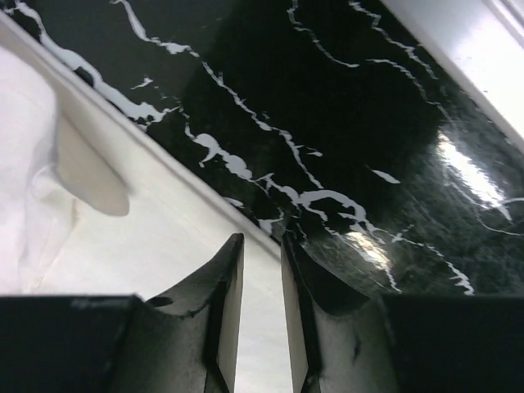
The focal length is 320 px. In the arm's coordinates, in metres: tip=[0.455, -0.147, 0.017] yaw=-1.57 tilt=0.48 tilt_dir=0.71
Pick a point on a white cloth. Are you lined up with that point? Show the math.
White cloth: pixel (37, 214)
Spot straight below the gripper: (265, 234)
Gap right in the picture ≈ -0.121 m
Gap up in the picture ≈ 0.001 m
Picture right, in the arm's axes = (cos(yaw), sin(yaw)) = (cos(-1.57), sin(-1.57)) = (0.001, -1.000)
Picture up, in the arm's axes = (-sin(yaw), cos(yaw)) = (1.000, 0.001)
Move = gap right * picture right + gap up * picture up = -0.121 * (0.001, -1.000) + 0.001 * (1.000, 0.001) = (0.001, 0.121) m
New position = tip + move = (0.455, -0.147) + (0.001, 0.121) = (0.456, -0.026) m
Length of the move = sqrt(0.001^2 + 0.121^2) = 0.121 m
Lined up (within 0.02 m)? 0.121 >= 0.02, so no
